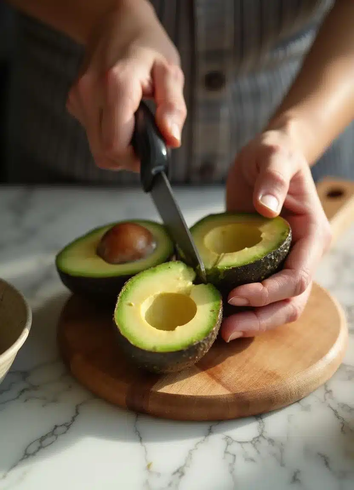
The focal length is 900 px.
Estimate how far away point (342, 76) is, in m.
0.83
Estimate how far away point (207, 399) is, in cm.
64.2
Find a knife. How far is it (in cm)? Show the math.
Location: (161, 183)
Edges: (140, 102), (203, 281)
Size in pixels = sqrt((203 - 140)**2 + (281 - 102)**2) = 190 px
Real size ~ 15.1 cm
Distance from the camera = focal length * real size / size in pixels = 900 * 15.1 / 190 = 71.5 cm
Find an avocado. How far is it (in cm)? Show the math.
Location: (112, 257)
Edges: (60, 278), (168, 234)
Size in pixels = sqrt((168 - 60)**2 + (278 - 234)**2) = 117 px
Real size ~ 9.3 cm
Distance from the camera = focal length * real size / size in pixels = 900 * 9.3 / 117 = 71.5 cm
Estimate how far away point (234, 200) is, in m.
0.82
